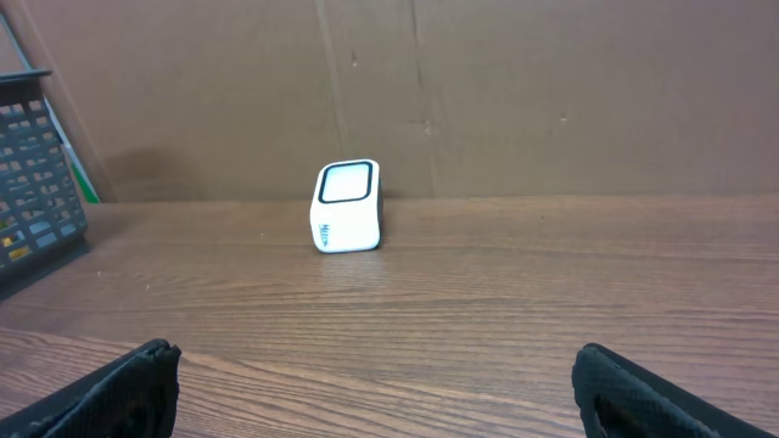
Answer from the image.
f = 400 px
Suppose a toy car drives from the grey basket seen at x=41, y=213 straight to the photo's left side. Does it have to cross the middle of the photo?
no
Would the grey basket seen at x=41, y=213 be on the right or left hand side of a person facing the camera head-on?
right
